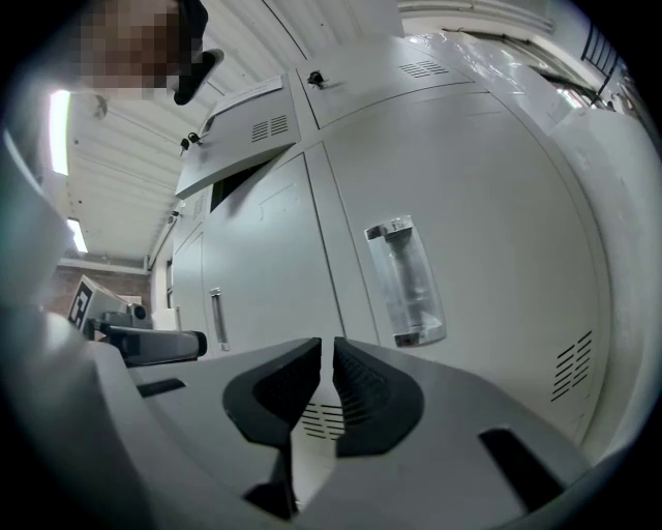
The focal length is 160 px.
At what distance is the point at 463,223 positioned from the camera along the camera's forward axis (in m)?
0.12

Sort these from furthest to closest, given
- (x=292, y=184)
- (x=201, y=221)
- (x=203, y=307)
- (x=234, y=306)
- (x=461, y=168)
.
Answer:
(x=201, y=221) > (x=203, y=307) > (x=234, y=306) > (x=292, y=184) > (x=461, y=168)

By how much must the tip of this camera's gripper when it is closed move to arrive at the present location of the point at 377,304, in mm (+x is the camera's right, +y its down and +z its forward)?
(53, -8, 40)

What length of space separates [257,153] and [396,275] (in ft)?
0.92

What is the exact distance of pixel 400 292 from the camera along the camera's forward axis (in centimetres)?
13.8

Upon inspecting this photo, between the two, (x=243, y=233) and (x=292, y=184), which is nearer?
(x=292, y=184)

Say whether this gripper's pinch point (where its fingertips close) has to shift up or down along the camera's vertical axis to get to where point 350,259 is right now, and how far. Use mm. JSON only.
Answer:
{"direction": "up", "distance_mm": 53}

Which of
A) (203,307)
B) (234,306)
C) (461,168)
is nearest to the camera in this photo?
(461,168)

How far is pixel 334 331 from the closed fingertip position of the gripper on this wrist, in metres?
0.06

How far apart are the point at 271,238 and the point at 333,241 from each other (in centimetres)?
9.9

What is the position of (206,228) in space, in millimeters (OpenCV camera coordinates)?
(-317, -80, 331)

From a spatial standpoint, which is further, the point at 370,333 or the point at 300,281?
the point at 300,281

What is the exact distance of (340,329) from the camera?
0.16m

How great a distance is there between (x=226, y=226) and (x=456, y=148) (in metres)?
0.39

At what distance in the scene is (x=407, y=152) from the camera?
0.15 metres

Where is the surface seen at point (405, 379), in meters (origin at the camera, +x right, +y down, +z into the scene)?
(0.033, 0.052, 0.054)

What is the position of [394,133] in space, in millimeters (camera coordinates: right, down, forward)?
(80, -158, 154)

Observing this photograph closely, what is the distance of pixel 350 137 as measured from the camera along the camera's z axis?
18.0 cm

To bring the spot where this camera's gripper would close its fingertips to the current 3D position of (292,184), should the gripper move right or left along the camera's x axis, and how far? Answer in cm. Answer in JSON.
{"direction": "left", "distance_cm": 4.9}

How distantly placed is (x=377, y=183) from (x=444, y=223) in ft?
0.27

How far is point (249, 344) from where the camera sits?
21.7 cm

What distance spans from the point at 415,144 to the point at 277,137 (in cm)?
22.0

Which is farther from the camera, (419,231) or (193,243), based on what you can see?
(193,243)

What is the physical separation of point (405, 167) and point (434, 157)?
1.39 inches

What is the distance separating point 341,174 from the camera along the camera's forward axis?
0.584 ft

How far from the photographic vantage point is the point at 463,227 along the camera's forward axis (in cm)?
11.8

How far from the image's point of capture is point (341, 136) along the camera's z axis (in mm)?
186
